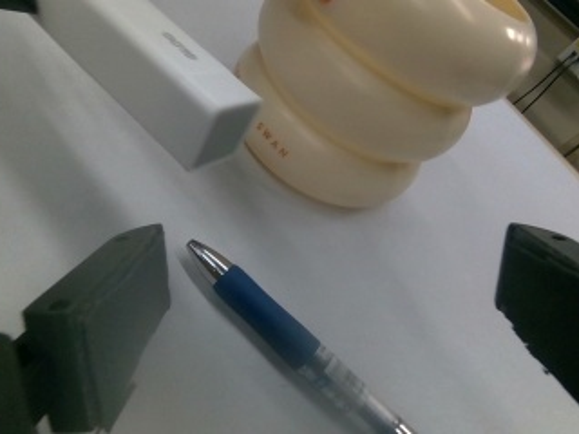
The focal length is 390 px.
what is distance between the surface at (464, 232) and the cup at (386, 89)
roughly 12.6cm
If you stretched a string from the surface at (219, 38) straight to the blue pen at (277, 326), how long would it be?
roughly 17.2cm
Which is further off, the blue pen at (277, 326) or the surface at (464, 232)?
the surface at (464, 232)
How far is the surface at (219, 38) from where the picture was taken?
roughly 22.4cm
How far away from the viewer does the surface at (69, 187) sit?
roughly 12.9cm
is the cup at (386, 89) further away than 6cm from cam
yes
